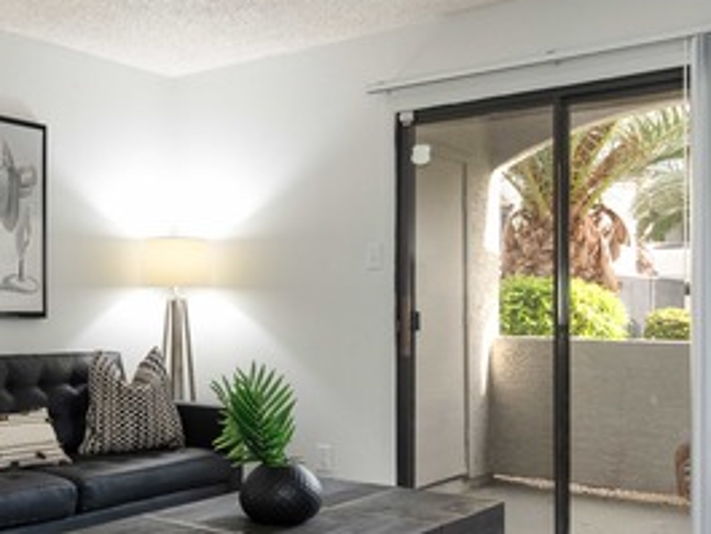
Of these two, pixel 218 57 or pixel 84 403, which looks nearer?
pixel 84 403

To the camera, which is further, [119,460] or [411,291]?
[411,291]

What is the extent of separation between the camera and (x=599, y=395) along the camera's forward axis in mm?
4083

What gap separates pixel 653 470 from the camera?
4025mm

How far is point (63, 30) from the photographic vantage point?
4439 millimetres

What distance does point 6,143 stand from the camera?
429cm

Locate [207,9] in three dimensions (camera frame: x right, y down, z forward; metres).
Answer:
(-0.70, -1.20, 4.26)

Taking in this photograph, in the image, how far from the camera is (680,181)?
3997mm

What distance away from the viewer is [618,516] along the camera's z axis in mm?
4061

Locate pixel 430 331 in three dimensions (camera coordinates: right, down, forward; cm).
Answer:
(35, 32, 451)

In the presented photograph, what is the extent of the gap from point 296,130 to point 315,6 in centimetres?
82

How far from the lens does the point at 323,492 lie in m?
2.97

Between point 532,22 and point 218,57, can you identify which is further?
point 218,57

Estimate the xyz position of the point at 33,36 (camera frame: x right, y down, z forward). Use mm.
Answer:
(-1642, -1175, 4492)

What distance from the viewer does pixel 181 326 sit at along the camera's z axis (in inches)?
200

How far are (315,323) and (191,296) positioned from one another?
914mm

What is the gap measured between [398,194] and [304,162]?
61 cm

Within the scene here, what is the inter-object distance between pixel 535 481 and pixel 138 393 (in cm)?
186

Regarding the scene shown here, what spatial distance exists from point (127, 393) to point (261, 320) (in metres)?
1.10

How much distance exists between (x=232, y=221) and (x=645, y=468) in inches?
98.5

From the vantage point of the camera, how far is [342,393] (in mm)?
4711
